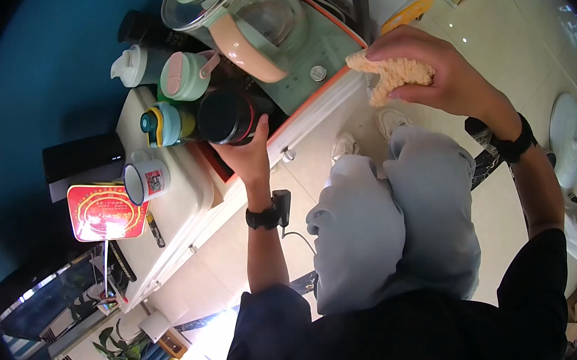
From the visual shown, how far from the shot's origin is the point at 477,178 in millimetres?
558

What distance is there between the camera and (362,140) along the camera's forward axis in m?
0.69

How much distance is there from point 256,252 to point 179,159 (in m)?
0.22

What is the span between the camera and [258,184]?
1.126ft

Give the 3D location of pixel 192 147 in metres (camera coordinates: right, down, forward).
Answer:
(-0.188, -0.066, 0.392)

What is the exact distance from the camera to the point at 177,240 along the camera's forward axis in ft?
1.38

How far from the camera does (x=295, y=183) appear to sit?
0.79 metres

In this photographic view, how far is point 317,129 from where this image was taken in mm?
725

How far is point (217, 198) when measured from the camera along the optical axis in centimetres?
48.8

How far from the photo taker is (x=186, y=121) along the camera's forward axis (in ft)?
1.09

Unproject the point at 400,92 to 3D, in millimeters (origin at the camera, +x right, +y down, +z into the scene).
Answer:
(113, -90, 185)

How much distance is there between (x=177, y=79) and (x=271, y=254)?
1.080 feet

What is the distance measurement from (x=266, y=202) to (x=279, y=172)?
1.517ft

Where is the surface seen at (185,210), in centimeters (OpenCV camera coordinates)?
(-19.3, 5.6, 36.9)

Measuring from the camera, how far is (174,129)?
302mm
